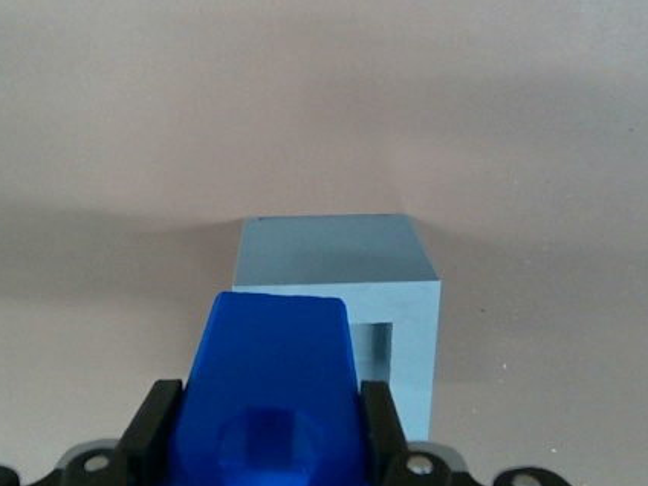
Prompt: Depth check: is the spot at pixel column 543, row 340 in front of the spot at pixel column 384, row 376 from the camera's point of view? True or false?
Response: false

Prompt: Please give distance of the spot at pixel column 42, row 384 from the spot at pixel column 384, row 376.
Response: 20.7 cm

Prompt: Need the farther of the spot at pixel column 453, row 353 and the spot at pixel column 132, row 80 from the camera.
Response: the spot at pixel column 453, row 353

Prompt: Give me the range from the camera to the spot at pixel column 427, row 48.
Response: 29.0 cm

Prompt: quick q: the spot at pixel column 42, row 384 farther from cam than the spot at pixel column 595, row 63? True or false?
Response: true

Prompt: I'm wondering how far the spot at pixel column 427, row 48 is from the spot at pixel column 132, row 80.
Response: 14.8 cm

